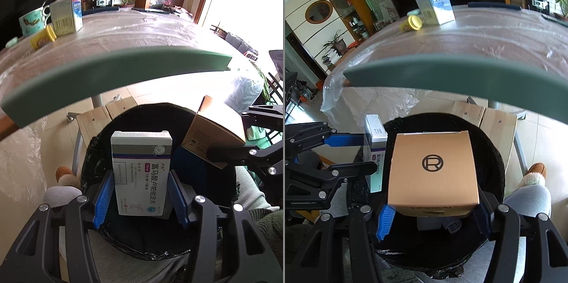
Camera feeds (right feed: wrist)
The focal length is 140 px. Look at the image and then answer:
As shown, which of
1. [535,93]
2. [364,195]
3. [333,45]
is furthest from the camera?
[333,45]

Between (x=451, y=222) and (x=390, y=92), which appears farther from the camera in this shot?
(x=390, y=92)

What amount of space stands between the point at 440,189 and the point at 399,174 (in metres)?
0.030

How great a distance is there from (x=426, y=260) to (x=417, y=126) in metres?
0.221

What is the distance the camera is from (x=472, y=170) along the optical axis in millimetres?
95

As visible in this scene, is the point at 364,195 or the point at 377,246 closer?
the point at 377,246

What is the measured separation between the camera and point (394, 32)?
0.875ft

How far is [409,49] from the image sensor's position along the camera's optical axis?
17.6 centimetres

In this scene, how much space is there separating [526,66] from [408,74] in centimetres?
10.9

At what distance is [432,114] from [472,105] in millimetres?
333

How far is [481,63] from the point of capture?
88 millimetres

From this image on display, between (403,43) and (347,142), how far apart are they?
0.589 ft

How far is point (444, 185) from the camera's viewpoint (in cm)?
9.1

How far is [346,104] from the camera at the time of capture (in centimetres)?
41.5

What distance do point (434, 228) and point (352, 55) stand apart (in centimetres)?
46.8

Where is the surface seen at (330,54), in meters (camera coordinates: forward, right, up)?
(1.671, -1.626, 1.464)

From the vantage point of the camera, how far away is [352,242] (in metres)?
0.048

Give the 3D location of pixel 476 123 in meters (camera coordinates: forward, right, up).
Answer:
(0.475, 0.175, 0.064)

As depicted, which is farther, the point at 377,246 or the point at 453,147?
the point at 377,246

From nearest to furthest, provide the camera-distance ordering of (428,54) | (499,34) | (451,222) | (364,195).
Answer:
(428,54), (499,34), (364,195), (451,222)

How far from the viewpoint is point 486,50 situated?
12.4 centimetres

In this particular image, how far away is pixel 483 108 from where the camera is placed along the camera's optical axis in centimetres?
49.5

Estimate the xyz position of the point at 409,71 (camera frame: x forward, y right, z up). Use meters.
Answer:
(0.132, -0.018, 0.070)
